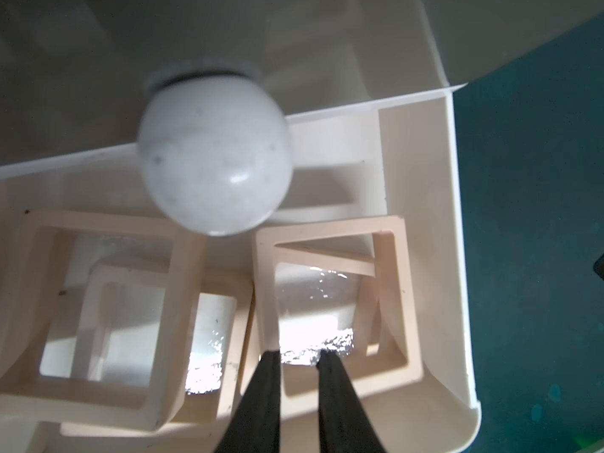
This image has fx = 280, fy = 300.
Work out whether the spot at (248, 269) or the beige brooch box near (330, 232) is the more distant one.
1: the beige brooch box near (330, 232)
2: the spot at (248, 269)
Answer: 2: the spot at (248, 269)
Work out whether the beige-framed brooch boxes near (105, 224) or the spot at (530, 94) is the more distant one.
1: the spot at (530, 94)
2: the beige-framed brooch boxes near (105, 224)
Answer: 1: the spot at (530, 94)
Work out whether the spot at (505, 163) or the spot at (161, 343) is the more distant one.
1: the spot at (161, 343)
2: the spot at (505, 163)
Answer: 2: the spot at (505, 163)
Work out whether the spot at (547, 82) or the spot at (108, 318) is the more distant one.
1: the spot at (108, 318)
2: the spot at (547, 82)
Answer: 2: the spot at (547, 82)
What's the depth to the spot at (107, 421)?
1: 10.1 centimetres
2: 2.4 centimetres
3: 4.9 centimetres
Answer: 1: 10.1 centimetres
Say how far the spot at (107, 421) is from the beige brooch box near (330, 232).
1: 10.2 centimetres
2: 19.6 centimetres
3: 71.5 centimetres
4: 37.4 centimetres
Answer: 1: 10.2 centimetres
